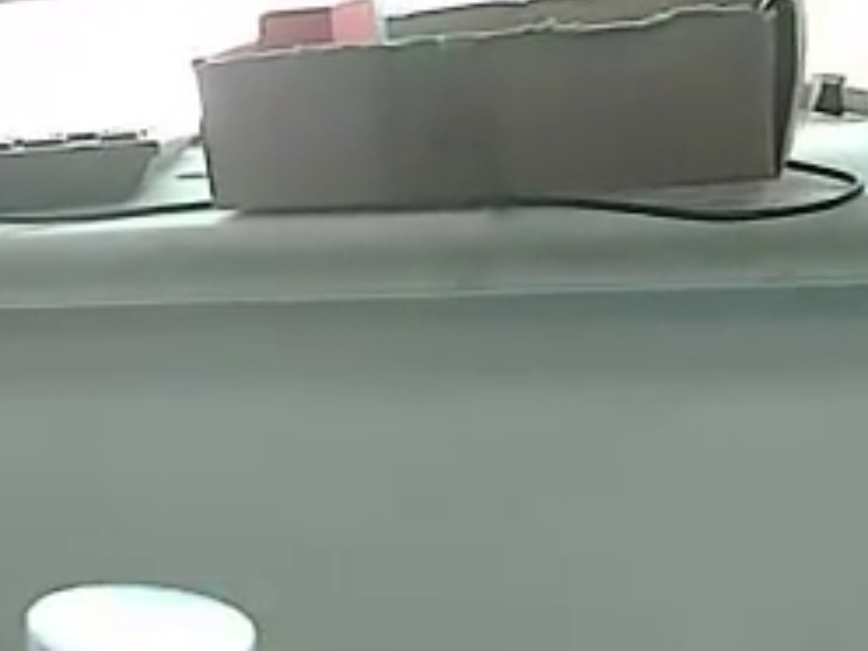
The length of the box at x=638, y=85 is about 18 centimetres.
